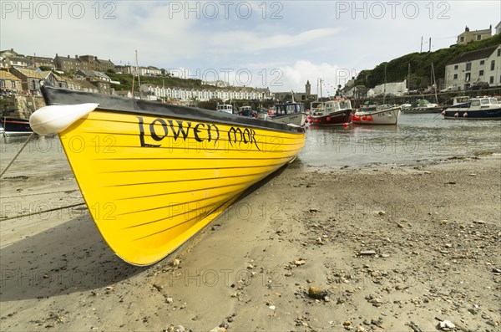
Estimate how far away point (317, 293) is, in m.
3.152
